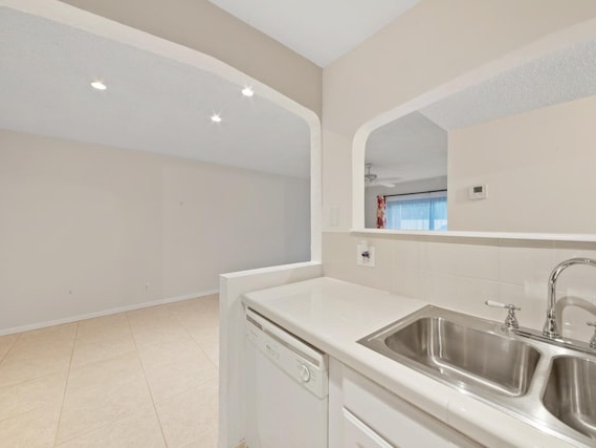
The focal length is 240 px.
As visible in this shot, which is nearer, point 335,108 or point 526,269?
point 526,269

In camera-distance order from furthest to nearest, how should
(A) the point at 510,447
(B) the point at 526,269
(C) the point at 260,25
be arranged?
(C) the point at 260,25 > (B) the point at 526,269 > (A) the point at 510,447

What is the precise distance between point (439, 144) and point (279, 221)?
3.44m

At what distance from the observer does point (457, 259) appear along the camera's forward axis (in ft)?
3.54

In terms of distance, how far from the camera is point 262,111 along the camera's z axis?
241cm

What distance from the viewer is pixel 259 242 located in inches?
203

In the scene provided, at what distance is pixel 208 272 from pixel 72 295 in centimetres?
176

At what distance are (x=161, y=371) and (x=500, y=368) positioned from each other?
238 cm

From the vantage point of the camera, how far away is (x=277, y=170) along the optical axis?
5.04m

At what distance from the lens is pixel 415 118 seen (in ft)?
7.93

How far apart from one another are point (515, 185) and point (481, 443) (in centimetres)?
235

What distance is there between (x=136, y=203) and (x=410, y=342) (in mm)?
4018

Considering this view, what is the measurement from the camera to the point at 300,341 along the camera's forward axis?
0.93m

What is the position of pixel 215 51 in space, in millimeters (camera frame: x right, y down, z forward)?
(-426, -889, 1265)

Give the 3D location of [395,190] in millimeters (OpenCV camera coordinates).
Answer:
(2543, -866, 6195)

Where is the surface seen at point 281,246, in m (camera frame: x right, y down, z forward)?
(-0.37, 0.51, 5.56)

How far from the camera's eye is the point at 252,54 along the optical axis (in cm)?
140

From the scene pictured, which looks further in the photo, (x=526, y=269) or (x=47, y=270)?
(x=47, y=270)

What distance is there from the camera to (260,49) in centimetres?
143

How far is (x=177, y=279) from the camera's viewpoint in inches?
159

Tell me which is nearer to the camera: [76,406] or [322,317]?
[322,317]

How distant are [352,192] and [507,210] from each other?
64.0 inches

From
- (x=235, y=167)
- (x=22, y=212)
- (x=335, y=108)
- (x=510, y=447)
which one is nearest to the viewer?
(x=510, y=447)
